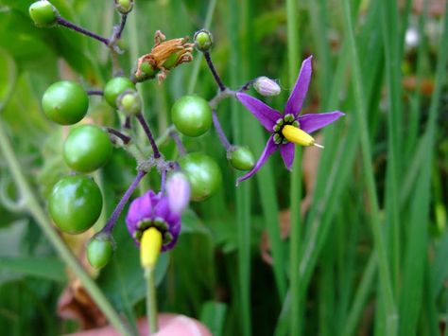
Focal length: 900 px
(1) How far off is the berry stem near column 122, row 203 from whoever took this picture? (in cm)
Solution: 12.3cm
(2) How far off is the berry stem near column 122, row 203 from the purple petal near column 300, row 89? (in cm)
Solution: 3.0cm
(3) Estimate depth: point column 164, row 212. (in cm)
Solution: 11.9cm
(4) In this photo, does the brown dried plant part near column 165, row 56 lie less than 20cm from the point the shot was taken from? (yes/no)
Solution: yes
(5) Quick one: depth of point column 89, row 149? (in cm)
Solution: 12.0cm
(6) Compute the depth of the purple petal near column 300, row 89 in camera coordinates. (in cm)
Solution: 12.8cm
